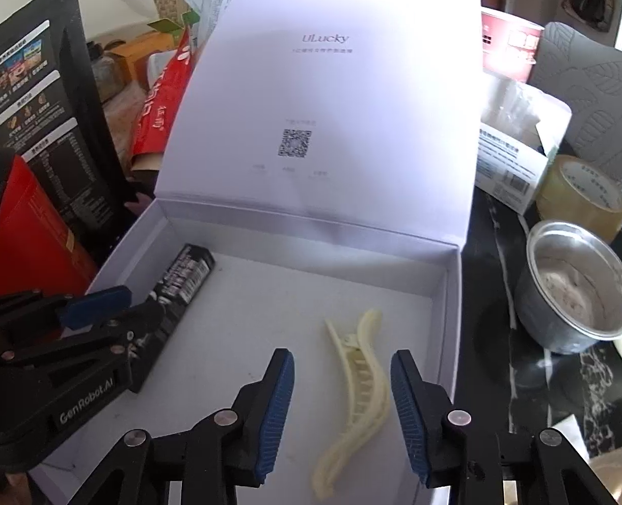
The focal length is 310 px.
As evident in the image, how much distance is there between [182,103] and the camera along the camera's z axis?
222 mm

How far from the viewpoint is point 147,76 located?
1.104 ft

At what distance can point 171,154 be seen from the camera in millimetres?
221

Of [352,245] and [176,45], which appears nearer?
[352,245]

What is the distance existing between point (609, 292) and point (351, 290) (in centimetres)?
20.1

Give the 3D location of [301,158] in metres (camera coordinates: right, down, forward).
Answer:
(-0.006, -0.059, 0.191)

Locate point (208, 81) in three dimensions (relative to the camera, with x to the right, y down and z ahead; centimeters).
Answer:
(-8.5, -13.8, 21.6)

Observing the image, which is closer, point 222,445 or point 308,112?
point 222,445

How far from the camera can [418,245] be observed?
174 millimetres

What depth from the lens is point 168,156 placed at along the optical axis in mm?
222

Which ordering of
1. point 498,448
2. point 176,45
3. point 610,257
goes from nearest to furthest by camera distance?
point 498,448 < point 610,257 < point 176,45

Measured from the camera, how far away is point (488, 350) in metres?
0.179

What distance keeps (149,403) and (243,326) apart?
88 mm

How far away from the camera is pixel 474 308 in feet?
0.658

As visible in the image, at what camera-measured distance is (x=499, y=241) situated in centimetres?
23.9

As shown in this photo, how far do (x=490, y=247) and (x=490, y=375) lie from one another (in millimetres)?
115

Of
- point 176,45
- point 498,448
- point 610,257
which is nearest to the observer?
point 498,448

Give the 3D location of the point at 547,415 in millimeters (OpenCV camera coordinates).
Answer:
(152, 104, 140)

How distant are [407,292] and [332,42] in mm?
189

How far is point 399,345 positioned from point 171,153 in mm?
217

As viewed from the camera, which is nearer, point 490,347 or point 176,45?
point 490,347

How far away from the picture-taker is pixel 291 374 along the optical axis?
4.23 inches

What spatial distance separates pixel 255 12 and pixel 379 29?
0.368 ft
